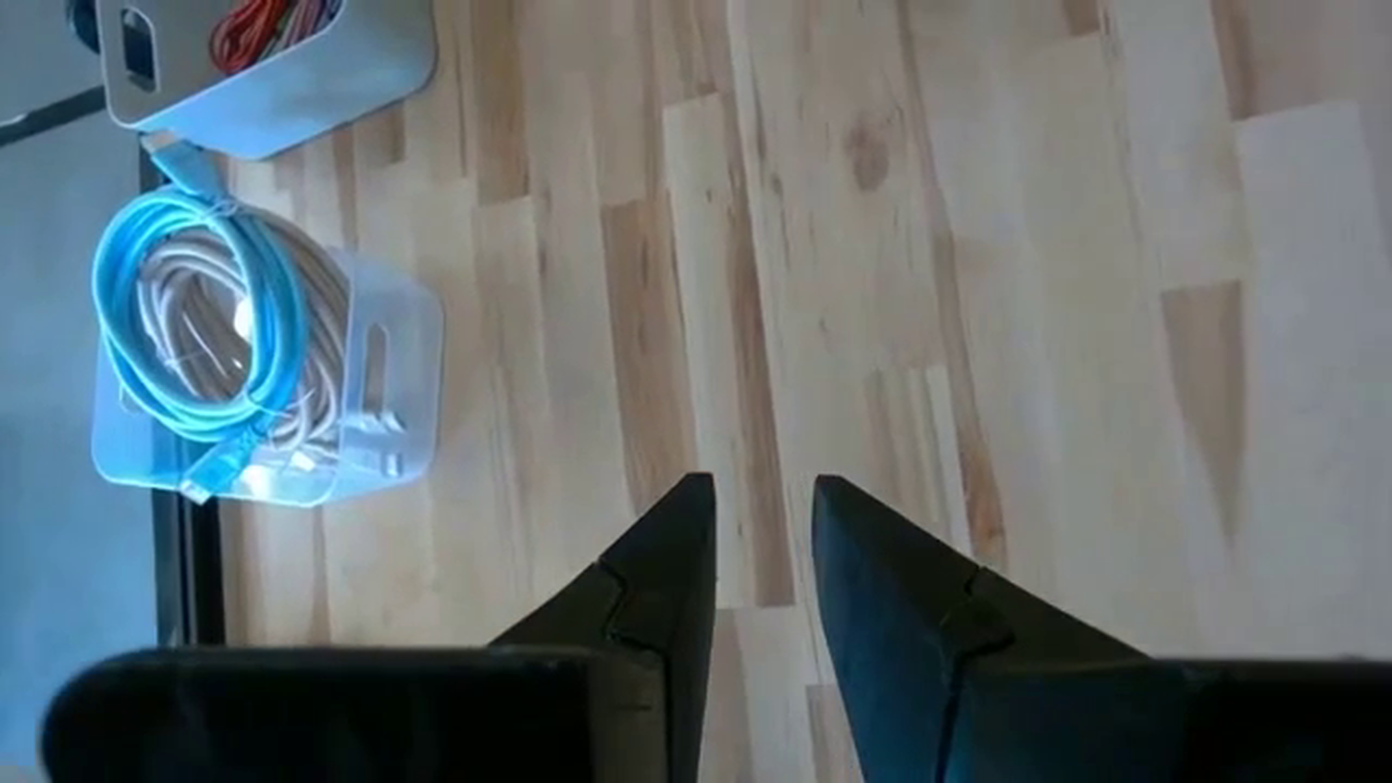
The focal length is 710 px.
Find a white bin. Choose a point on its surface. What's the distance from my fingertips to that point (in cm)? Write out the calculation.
Where the fingertips would meet: pixel (766, 520), depth ≈ 11.0 cm
White bin: pixel (359, 66), depth ≈ 41.7 cm
Forward = object depth − fingertip depth = 41.7 − 11.0 = 30.7 cm
Right of the fingertips ≈ -21.4 cm
Down from the fingertips ≈ -21.7 cm
Distance = √(forward² + right² + down²) = √(30.7² + (-21.4)² + (-21.7)²) = 43.3 cm
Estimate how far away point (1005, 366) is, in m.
0.334
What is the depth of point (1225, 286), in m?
0.307
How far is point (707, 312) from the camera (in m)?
0.385
